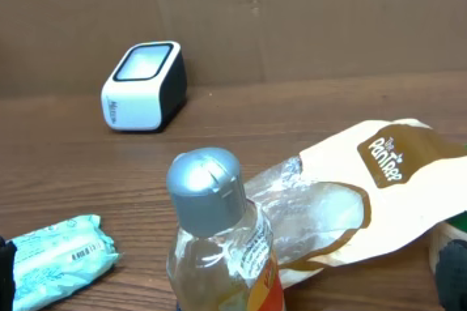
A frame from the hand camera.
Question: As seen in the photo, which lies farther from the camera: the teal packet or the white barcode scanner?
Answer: The white barcode scanner

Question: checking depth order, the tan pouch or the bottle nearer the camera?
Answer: The bottle

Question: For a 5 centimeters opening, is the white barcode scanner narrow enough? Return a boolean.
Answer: False

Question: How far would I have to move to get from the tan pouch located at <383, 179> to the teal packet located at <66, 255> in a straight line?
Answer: ~25.7 centimeters

